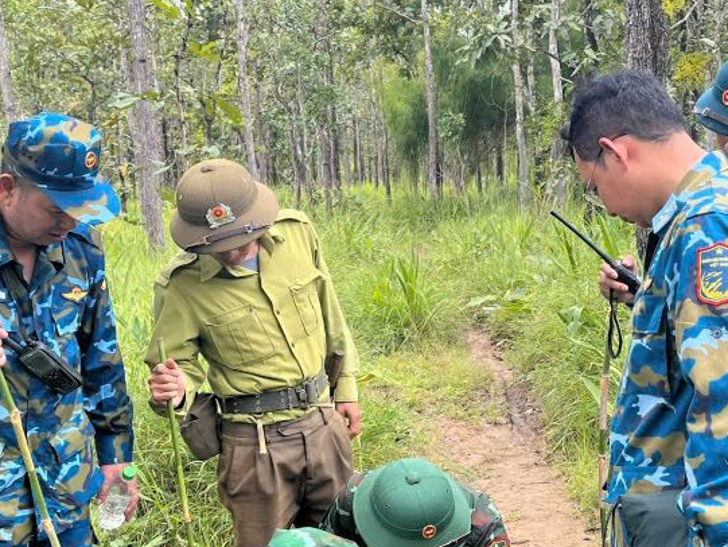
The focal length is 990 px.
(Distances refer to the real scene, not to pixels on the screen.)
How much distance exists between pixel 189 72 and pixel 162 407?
1991cm

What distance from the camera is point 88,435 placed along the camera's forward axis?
2.75 m

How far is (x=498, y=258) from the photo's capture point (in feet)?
27.8

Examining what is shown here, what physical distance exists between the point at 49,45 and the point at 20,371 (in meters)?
17.3

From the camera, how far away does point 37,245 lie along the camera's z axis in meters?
2.63

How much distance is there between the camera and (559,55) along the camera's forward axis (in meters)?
11.8

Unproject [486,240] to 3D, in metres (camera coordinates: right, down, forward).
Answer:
(1.19, -0.32, 9.53)

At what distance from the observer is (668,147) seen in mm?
1746

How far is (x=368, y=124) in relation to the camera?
1311 inches

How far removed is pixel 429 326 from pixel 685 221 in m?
5.75

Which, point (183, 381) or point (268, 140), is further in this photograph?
point (268, 140)

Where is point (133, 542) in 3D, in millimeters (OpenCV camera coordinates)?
(-850, 1009, 3802)

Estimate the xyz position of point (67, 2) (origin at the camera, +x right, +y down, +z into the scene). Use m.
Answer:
(-5.23, -4.84, 19.00)

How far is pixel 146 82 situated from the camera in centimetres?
876

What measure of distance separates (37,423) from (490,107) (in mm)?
15742

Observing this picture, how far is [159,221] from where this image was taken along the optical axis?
10.4 m

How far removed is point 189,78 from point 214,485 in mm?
14972

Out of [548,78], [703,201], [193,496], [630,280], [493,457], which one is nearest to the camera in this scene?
[703,201]

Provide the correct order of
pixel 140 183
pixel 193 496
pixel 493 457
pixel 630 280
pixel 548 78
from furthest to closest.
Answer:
1. pixel 548 78
2. pixel 140 183
3. pixel 493 457
4. pixel 193 496
5. pixel 630 280

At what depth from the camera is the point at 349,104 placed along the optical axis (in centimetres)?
2407

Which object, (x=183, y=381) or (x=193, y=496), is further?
(x=193, y=496)

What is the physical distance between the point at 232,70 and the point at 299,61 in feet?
6.95

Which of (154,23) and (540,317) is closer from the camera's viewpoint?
(540,317)
